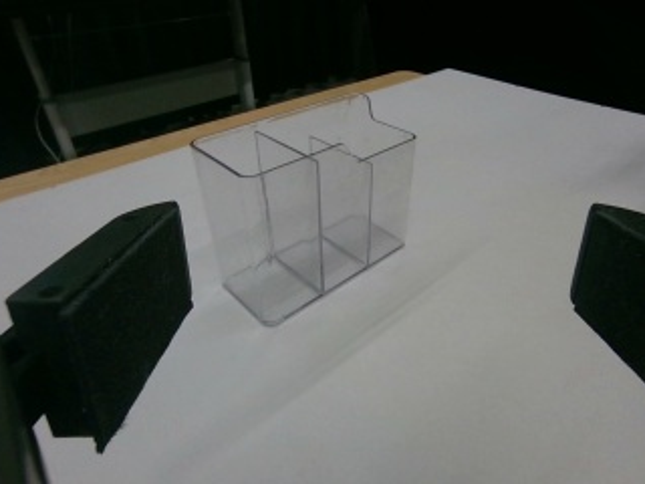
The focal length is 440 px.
How far off is the spot at pixel (194, 113) from whoever took this picture, in m? Round it. Leave out the unit.
2.04

Next, the distance between the spot at pixel (347, 164) and the spot at pixel (194, 113). Measure in m. Round it. Leave out the unit.
1.96

Any idea how far the spot at pixel (172, 236) is from the spot at pixel (23, 49), in m? Round it. Leave out the unit.
1.69

Compared with the spot at pixel (23, 49), is the spot at pixel (172, 236) closer to the camera? Write 1 for yes and 0 for no.
1

